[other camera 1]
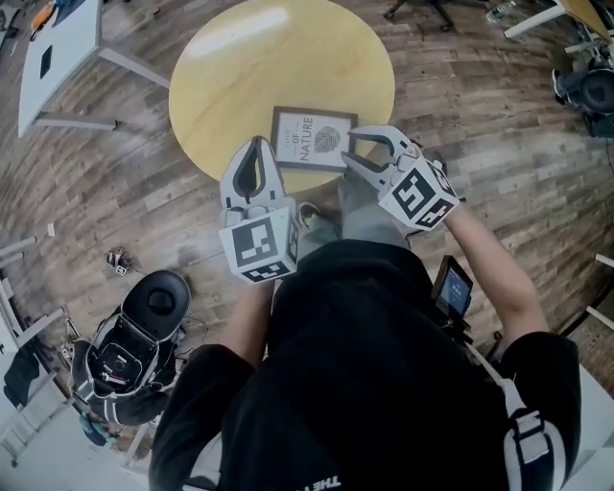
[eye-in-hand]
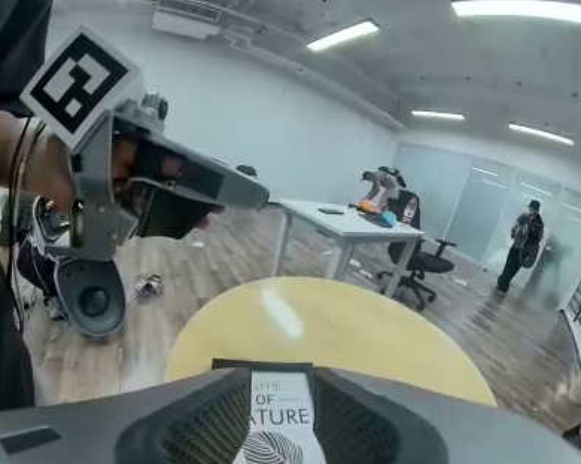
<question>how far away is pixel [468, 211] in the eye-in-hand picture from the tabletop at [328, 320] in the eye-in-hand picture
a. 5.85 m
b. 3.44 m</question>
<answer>a.</answer>
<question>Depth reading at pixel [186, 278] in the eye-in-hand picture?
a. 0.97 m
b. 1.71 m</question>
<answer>b.</answer>
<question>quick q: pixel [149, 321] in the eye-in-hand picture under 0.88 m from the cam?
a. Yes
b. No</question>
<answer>b.</answer>
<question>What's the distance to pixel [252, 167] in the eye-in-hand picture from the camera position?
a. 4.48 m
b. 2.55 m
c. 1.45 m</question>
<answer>a.</answer>
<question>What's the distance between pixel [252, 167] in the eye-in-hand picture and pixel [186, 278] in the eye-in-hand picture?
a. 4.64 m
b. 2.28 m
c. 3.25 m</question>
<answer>c.</answer>
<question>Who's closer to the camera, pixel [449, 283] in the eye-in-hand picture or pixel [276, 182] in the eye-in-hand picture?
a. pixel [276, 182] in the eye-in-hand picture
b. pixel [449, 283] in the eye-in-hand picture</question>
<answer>b.</answer>
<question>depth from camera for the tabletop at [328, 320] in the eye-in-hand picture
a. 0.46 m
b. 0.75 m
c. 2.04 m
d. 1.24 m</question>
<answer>a.</answer>
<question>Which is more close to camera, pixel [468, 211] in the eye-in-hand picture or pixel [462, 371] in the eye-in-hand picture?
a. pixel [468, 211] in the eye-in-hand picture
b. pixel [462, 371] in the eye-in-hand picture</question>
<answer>b.</answer>
